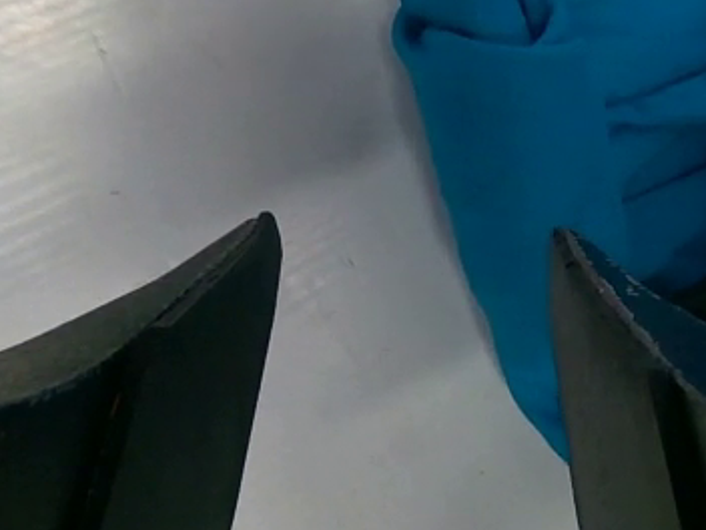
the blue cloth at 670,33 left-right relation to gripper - Right.
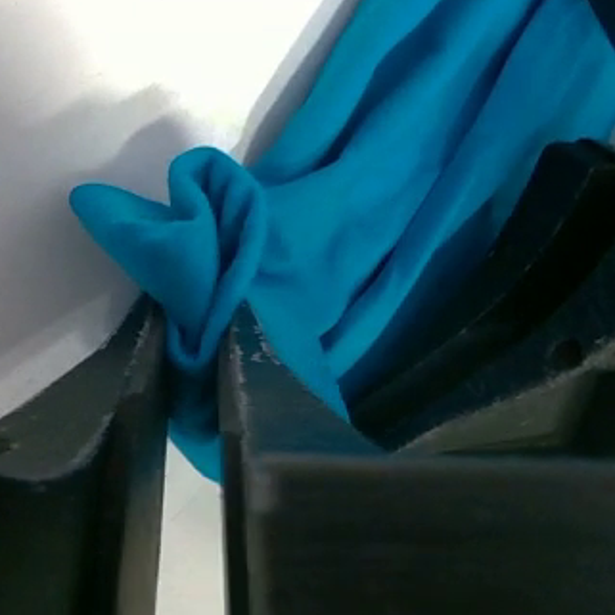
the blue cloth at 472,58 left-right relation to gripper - Right.
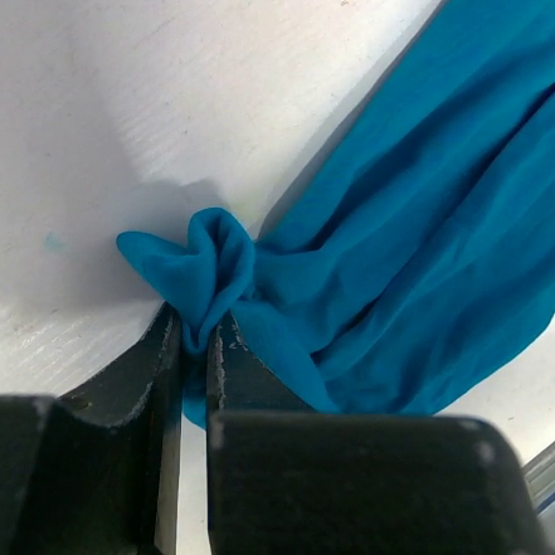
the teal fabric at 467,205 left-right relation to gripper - Right.
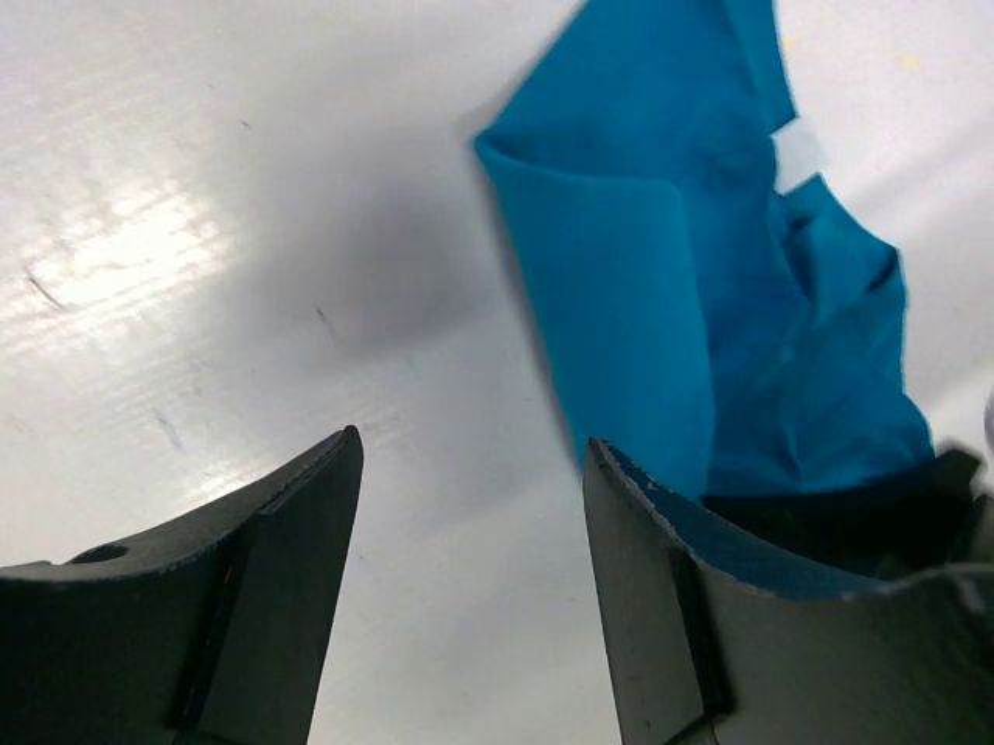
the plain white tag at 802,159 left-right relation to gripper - Right.
